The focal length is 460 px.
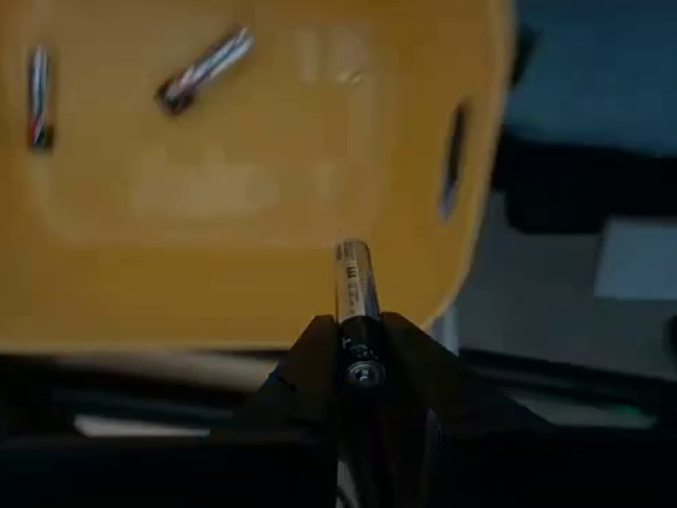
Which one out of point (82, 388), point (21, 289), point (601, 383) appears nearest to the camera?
point (21, 289)

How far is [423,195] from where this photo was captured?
204 millimetres

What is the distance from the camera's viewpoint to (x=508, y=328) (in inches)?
12.11

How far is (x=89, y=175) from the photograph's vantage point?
21.5 cm

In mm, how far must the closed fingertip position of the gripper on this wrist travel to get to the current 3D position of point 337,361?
26

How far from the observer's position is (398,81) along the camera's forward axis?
21.9 centimetres

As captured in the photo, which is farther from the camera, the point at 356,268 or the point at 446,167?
the point at 446,167

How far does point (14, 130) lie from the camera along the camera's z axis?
0.653ft

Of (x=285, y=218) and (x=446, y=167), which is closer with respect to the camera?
(x=446, y=167)

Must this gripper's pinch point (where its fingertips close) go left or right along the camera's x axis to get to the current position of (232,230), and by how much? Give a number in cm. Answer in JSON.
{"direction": "left", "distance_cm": 5.8}

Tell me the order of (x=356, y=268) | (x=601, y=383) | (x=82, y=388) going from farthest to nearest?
(x=601, y=383) → (x=82, y=388) → (x=356, y=268)

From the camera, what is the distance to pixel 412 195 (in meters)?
0.21

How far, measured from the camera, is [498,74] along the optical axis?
0.518ft

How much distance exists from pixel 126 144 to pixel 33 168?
4.6 cm

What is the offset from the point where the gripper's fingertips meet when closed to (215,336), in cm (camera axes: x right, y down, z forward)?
(-5.1, 1.3, 6.9)

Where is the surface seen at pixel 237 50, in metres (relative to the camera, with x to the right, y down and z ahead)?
(-0.045, -0.090, 0.199)

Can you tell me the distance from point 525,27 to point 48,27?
8.71 inches

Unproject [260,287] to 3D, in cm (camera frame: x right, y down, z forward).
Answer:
(-3.7, 1.6, 21.3)

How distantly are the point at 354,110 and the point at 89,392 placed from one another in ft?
0.67

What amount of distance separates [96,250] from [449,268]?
6.65 inches

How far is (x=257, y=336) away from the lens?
18.2 cm

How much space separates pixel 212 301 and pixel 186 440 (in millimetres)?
170

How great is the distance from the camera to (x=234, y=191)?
23.1 cm

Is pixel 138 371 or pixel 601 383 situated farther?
pixel 601 383

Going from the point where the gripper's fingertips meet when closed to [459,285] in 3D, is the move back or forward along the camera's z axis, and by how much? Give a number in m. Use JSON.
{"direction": "forward", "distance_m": 0.072}

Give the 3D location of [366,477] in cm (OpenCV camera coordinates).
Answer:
(0.5, 4.2, 8.5)

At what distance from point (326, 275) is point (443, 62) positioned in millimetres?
107
